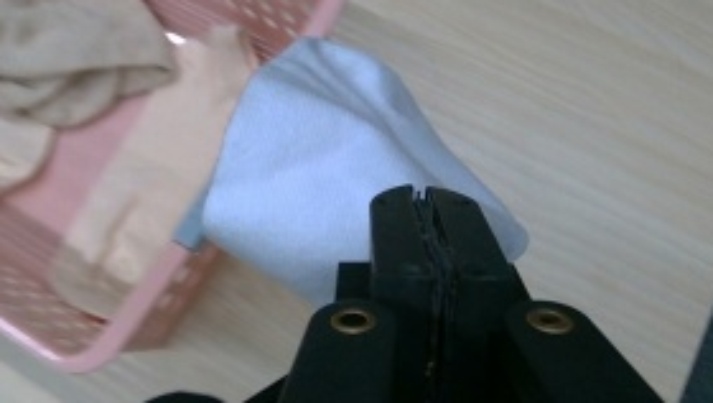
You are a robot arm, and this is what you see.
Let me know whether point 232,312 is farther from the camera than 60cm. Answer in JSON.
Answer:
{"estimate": false}
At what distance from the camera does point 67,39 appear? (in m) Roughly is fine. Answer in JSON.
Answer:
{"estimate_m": 0.32}
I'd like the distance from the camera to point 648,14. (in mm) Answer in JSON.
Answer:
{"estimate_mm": 342}
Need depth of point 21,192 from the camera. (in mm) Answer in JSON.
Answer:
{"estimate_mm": 329}
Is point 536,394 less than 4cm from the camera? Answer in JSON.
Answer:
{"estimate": false}
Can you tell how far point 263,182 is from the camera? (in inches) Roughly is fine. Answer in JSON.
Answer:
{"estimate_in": 5}
